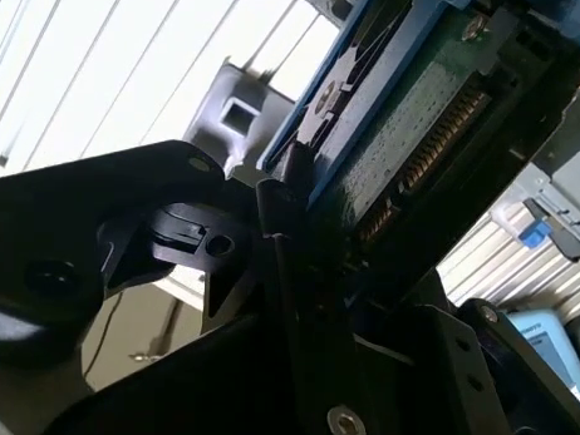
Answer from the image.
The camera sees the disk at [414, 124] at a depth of 0.106m.
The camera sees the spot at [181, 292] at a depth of 0.600m.
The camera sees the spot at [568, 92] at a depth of 0.090m.
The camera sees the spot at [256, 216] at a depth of 0.116m.
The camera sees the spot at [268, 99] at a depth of 0.466m.
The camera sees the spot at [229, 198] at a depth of 0.118m.
